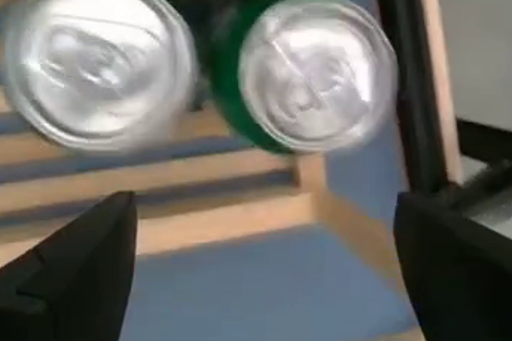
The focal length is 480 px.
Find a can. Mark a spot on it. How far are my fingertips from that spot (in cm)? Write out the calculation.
Where the fingertips would meet: at (269, 214), depth ≈ 10.9 cm
Can: at (97, 48), depth ≈ 15.2 cm
Ahead = object depth - fingertip depth = 15.2 - 10.9 = 4.3 cm
Right of the fingertips ≈ -5.0 cm
Down from the fingertips ≈ -4.5 cm
Distance = √(ahead² + right² + down²) = √(4.3² + (-5.0)² + (-4.5)²) = 8.0 cm
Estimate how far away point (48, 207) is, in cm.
25.7
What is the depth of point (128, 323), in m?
0.279
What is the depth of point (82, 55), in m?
0.151
